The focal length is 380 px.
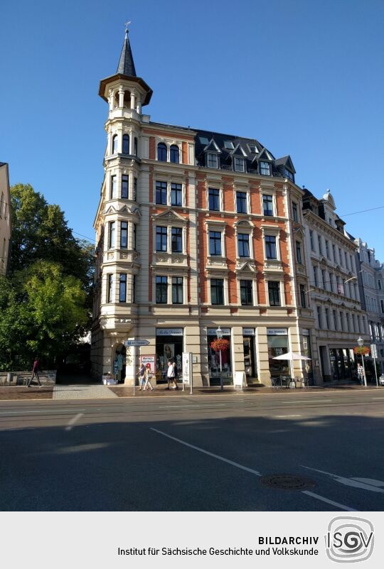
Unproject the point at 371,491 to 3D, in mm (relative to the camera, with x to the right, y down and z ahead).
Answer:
(2324, 2687, 4941)

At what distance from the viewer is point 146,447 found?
7.61 meters

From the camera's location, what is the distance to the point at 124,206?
27594mm

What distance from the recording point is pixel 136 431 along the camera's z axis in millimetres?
9422

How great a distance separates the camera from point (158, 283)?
92.1 feet

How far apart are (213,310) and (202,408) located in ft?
48.1

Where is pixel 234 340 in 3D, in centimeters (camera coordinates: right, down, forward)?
(324, 431, 2927)

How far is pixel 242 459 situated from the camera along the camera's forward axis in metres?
6.66

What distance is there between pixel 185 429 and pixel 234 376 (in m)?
19.1

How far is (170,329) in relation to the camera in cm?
2772

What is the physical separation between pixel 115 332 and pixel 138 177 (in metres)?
11.8

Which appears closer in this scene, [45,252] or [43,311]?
[43,311]

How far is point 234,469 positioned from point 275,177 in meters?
31.3

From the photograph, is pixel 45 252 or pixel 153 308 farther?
pixel 45 252

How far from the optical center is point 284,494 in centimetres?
480

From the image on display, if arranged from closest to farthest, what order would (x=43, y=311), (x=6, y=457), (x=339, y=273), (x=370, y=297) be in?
1. (x=6, y=457)
2. (x=43, y=311)
3. (x=339, y=273)
4. (x=370, y=297)

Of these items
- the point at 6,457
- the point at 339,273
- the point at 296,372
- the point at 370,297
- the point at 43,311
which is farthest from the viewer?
the point at 370,297

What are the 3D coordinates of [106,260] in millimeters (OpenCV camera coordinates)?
(-6178, -1743, 27531)

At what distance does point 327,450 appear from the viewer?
25.0ft

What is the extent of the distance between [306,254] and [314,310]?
17.6ft

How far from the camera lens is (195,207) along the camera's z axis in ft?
100

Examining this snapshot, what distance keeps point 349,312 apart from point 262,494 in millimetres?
43336

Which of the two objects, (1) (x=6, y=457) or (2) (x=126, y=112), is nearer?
(1) (x=6, y=457)
